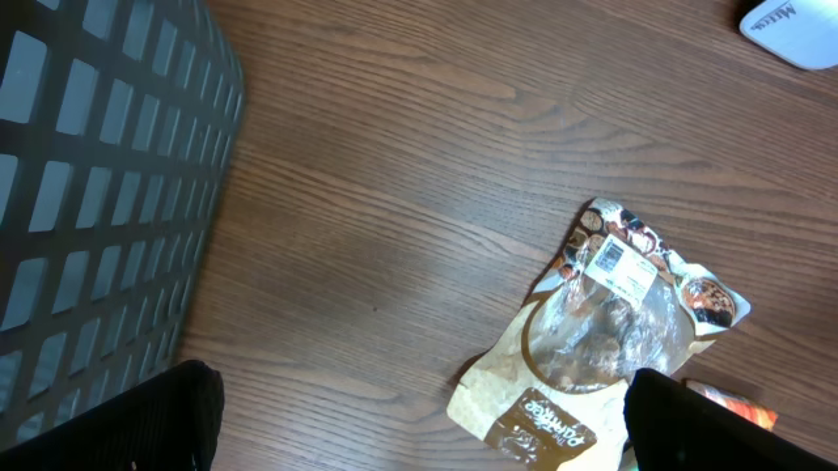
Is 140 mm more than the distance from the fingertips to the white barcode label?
no

